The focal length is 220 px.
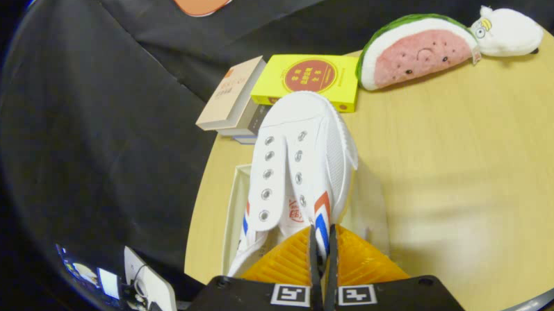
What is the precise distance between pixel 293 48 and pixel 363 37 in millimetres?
247

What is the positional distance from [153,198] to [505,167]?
118.5 centimetres

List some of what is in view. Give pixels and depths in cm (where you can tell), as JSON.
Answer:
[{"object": "yellow book", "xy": [308, 76], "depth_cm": 50.8}, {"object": "white shoe", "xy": [297, 165]}, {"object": "wooden table", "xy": [492, 165], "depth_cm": 23.9}, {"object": "tan book", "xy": [231, 96], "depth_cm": 59.5}, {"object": "small white plush", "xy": [509, 35]}, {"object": "watermelon plush", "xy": [416, 54], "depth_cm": 34.4}]

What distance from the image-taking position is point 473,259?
194 millimetres

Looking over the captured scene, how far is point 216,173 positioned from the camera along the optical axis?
0.709 meters

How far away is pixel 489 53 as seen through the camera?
10.83 inches

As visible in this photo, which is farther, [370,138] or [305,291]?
[370,138]

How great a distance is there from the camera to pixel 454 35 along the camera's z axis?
285 mm

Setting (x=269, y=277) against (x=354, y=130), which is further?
(x=354, y=130)

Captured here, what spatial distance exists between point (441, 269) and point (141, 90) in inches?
46.06

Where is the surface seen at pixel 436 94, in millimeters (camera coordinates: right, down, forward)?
(336, -144, 371)

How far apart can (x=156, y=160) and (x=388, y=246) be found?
3.157 ft

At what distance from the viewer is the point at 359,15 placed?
0.524m

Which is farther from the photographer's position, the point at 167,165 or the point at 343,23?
the point at 167,165

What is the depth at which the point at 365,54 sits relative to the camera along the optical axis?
41.0 cm

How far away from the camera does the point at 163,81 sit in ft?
2.955

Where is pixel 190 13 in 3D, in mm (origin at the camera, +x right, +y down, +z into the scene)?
(-380, -587, 645)

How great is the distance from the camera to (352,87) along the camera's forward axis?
459mm
